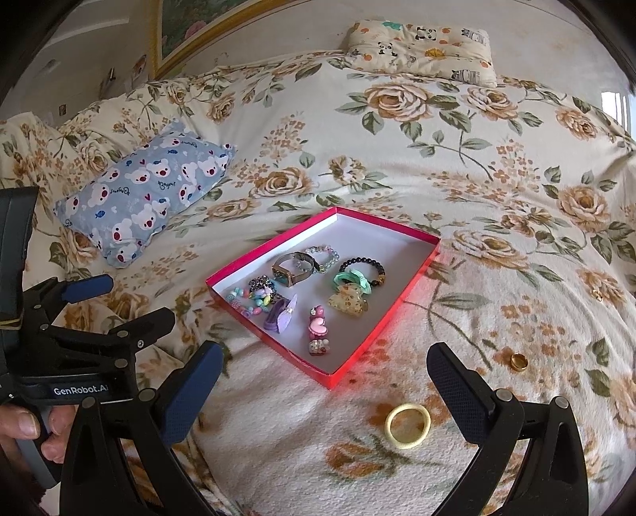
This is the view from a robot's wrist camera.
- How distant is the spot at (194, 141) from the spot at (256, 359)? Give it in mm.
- 762 mm.
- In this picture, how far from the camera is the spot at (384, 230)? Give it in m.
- 0.42 m.
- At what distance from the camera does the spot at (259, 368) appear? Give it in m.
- 0.23 m.
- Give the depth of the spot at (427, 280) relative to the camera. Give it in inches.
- 12 in.
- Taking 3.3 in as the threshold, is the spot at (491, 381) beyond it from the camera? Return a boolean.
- True
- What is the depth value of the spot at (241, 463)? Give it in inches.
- 6 in.
